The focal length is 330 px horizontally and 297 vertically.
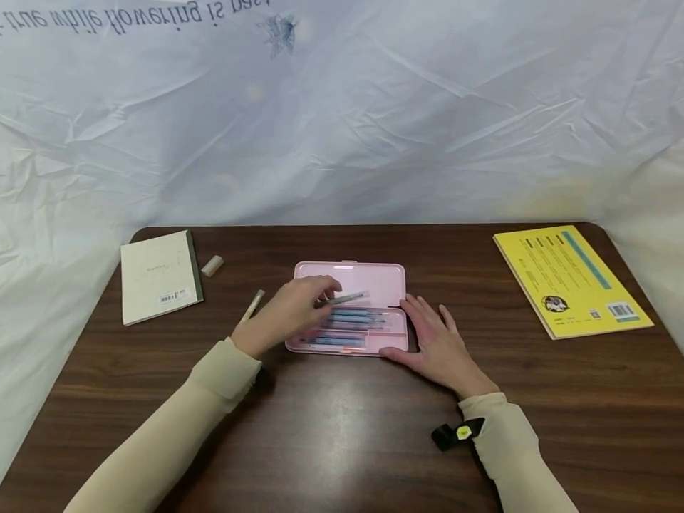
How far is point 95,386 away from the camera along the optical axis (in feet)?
1.70

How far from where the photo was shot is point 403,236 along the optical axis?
705 millimetres

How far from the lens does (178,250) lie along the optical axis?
0.69m

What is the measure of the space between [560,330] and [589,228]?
0.944 feet

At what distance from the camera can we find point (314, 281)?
0.48 m

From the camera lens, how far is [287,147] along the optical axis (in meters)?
0.55

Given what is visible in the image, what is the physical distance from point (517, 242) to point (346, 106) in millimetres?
439

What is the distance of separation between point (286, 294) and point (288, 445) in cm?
24.2

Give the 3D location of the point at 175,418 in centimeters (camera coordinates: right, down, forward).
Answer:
(-19.1, 20.6, 37.3)

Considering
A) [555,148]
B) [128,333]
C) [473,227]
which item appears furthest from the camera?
[473,227]

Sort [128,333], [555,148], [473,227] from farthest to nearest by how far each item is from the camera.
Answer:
[473,227]
[128,333]
[555,148]

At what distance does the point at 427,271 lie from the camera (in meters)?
0.64

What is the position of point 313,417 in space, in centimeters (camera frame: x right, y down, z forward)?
(-4.3, 26.7, 49.2)

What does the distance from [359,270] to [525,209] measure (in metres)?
0.35

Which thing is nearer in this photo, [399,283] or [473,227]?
[399,283]

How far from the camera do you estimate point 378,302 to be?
0.57 metres

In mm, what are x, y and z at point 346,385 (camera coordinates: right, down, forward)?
(7, 221, 512)

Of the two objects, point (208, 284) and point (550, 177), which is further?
point (208, 284)

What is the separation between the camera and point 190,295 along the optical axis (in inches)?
24.12

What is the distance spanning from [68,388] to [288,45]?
65.9 centimetres

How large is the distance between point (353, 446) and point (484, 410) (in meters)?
0.19

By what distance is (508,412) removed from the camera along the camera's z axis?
429mm

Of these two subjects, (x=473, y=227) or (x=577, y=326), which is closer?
(x=577, y=326)
